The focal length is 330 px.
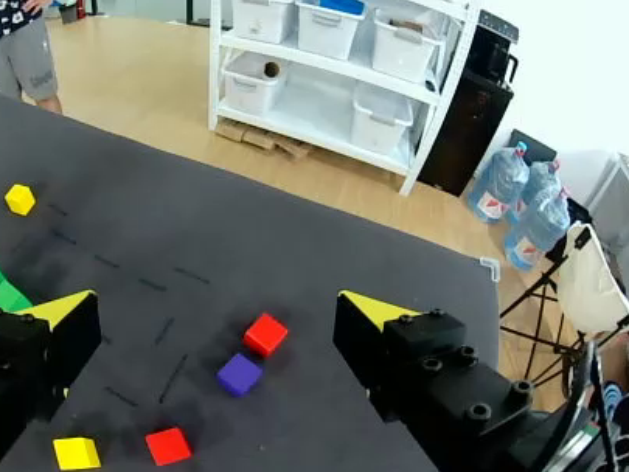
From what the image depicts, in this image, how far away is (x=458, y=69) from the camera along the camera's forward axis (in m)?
1.140

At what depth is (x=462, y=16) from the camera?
38.38 inches

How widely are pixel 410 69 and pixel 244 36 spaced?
766 millimetres

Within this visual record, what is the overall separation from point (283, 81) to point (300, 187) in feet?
1.945

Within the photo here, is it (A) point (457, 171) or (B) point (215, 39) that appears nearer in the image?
(B) point (215, 39)

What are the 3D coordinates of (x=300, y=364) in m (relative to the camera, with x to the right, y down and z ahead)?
(-0.008, 0.134, 0.327)

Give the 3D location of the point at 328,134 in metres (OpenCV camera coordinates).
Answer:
(0.080, -0.496, 1.577)

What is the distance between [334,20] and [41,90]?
1253mm

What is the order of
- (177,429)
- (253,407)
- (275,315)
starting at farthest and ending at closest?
1. (275,315)
2. (253,407)
3. (177,429)

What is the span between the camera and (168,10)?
2550mm

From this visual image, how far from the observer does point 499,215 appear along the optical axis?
1.617 m

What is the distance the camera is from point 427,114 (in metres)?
1.456

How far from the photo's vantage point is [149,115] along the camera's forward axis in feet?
5.317

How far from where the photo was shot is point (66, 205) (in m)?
0.360

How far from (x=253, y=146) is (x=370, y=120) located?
2.048ft

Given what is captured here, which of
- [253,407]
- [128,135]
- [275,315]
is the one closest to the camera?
[253,407]

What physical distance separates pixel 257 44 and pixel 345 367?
137.2 cm

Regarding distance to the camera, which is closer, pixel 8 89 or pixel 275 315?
pixel 275 315

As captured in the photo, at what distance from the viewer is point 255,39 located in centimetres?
126.8

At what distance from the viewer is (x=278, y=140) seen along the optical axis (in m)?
1.637

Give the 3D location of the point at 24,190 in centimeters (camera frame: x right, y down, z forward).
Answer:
(-39.3, -4.8, 31.8)

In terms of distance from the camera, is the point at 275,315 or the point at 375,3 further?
the point at 375,3

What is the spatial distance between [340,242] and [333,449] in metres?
0.259
